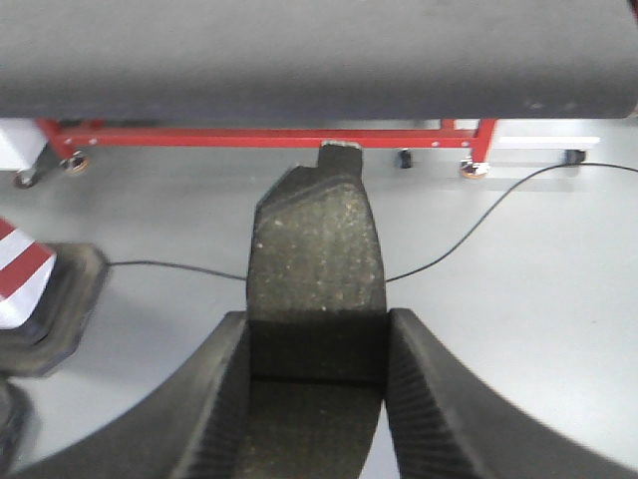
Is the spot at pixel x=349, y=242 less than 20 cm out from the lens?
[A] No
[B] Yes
B

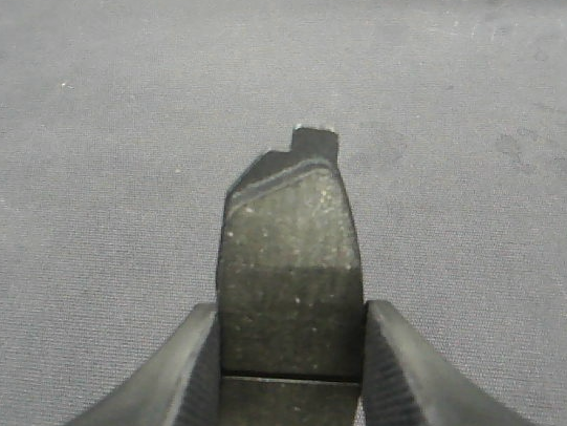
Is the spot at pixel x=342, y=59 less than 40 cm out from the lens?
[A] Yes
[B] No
B

